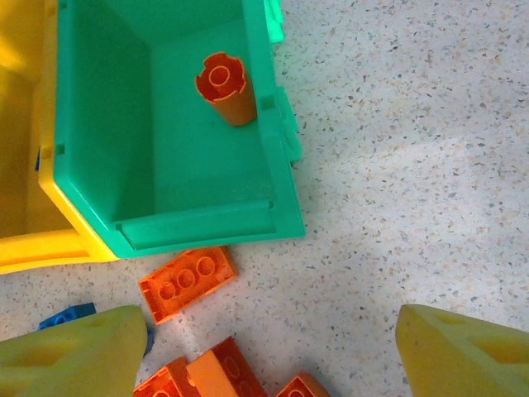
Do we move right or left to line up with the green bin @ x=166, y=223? Confirmed: left.
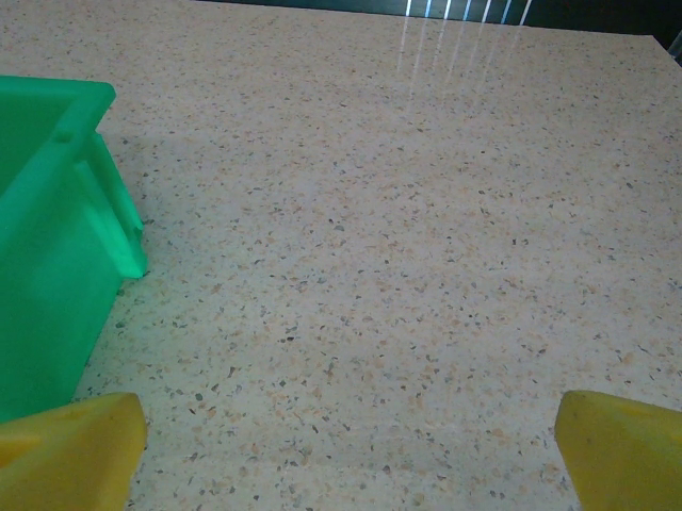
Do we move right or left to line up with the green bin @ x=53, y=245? Confirmed: left.
